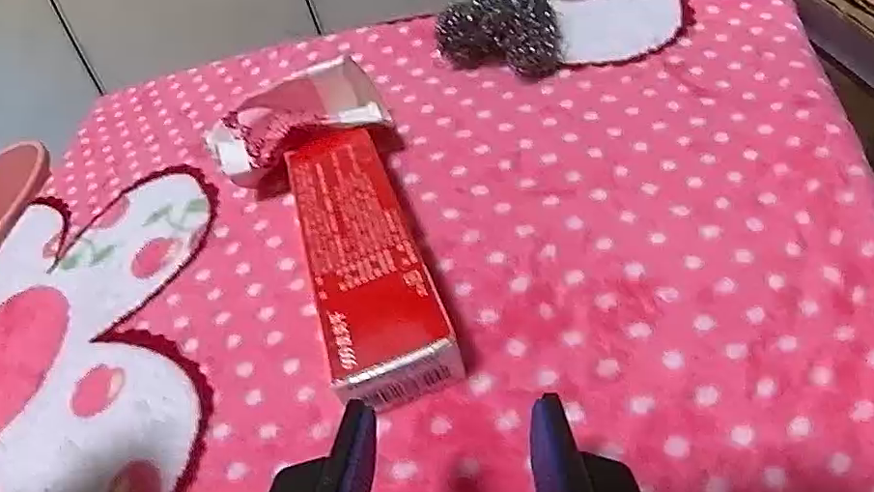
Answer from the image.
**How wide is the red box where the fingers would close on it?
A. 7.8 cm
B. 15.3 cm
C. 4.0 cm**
C

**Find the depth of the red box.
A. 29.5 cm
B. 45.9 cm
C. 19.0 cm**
C

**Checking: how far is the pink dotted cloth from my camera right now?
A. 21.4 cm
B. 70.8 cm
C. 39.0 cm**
A

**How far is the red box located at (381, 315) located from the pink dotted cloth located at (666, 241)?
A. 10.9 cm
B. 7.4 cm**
A

